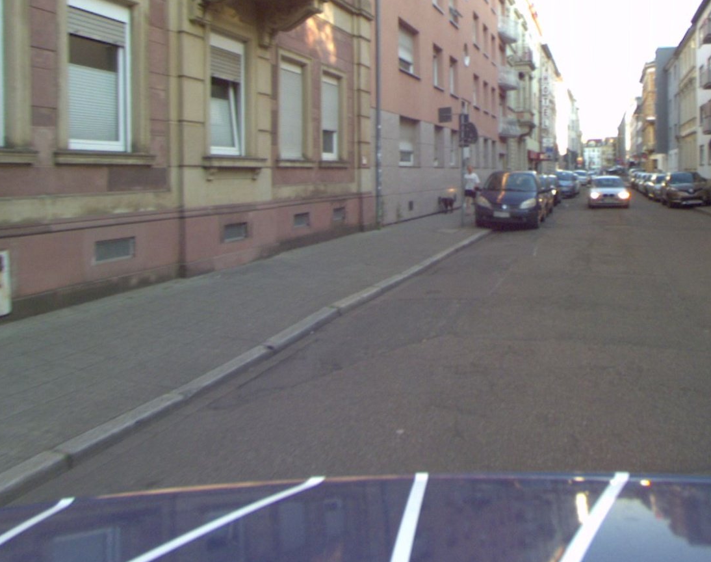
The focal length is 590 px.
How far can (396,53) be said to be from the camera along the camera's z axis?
1536 cm

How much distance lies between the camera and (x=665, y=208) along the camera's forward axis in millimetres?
24836

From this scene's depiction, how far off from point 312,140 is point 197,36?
13.0ft

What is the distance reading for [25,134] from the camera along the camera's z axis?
6210mm

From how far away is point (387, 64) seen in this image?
14813 mm

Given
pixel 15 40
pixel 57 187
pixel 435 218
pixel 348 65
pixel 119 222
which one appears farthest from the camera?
pixel 435 218

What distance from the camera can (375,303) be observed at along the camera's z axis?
799cm

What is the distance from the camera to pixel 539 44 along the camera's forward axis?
161 ft

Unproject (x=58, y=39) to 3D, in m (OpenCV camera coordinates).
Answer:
(-3.15, -2.59, 6.38)

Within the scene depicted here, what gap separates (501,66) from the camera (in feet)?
103

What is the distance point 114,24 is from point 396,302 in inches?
196

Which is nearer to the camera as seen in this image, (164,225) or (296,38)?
(164,225)

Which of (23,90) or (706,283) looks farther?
(706,283)

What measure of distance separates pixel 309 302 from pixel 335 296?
47 centimetres

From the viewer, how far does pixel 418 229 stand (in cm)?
1583

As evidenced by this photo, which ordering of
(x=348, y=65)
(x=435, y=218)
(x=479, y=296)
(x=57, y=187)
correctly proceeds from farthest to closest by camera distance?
(x=435, y=218)
(x=348, y=65)
(x=479, y=296)
(x=57, y=187)

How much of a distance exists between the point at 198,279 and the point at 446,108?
13.0 m

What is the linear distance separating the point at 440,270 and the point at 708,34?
29.8 metres

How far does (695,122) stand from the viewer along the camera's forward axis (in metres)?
39.4

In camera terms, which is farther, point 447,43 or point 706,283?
point 447,43

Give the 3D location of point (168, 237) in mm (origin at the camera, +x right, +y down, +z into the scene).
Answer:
(-2387, -612, 8079)

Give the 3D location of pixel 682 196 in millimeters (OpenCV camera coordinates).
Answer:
(13899, -3484, 23405)

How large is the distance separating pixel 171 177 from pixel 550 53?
55.1 meters
